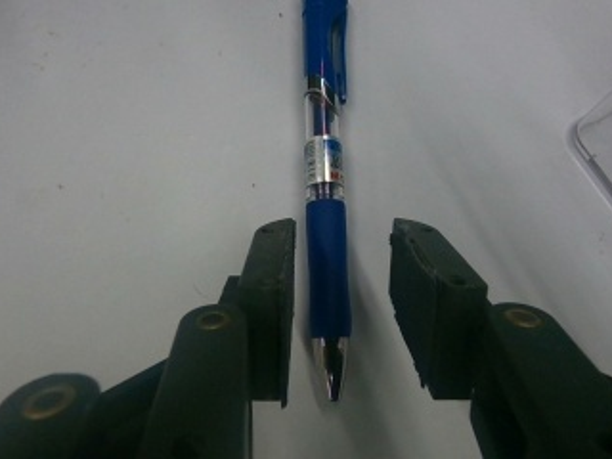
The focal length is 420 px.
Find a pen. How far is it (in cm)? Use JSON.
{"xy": [324, 316], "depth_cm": 11.5}
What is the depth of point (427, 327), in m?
0.075
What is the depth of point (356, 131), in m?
0.139
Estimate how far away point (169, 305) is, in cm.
12.4
